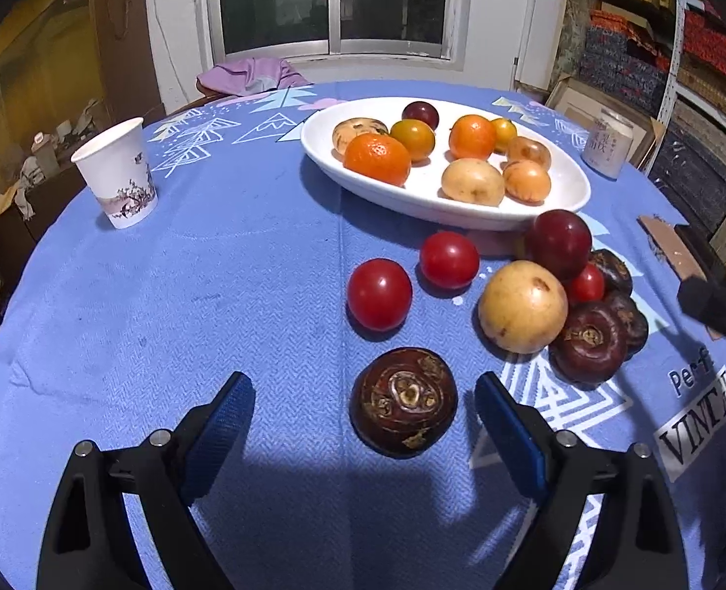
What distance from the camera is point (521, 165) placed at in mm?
195

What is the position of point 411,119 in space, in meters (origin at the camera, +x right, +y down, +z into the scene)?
(0.040, -0.146, 0.221)

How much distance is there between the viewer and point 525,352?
0.412 ft

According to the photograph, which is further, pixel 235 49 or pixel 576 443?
pixel 235 49

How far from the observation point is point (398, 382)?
0.104 m

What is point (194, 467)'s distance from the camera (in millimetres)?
64

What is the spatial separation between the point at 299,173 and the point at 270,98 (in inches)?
11.67

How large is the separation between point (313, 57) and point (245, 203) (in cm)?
127.2

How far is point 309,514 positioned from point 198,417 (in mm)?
56

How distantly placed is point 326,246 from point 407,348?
0.091 metres

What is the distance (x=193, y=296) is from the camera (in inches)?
6.12

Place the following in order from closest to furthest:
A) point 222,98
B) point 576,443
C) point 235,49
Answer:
point 576,443
point 222,98
point 235,49

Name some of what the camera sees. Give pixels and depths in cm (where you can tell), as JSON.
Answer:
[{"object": "dark brown water chestnut", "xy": [404, 402]}, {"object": "blue tablecloth", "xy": [194, 286], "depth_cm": 16.1}, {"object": "paper cup", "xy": [116, 180], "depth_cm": 17.1}, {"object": "yellow-tan round fruit", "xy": [521, 306], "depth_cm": 11.9}, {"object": "dark red plum", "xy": [557, 243], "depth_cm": 12.6}, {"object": "white oval plate", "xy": [572, 194]}]

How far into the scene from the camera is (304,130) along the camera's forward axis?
219 millimetres

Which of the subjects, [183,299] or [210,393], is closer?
[210,393]

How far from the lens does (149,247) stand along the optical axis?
18.5 centimetres

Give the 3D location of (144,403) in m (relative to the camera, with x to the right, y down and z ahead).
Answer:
(-0.106, 0.053, 0.112)

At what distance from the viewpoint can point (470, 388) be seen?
0.126 m
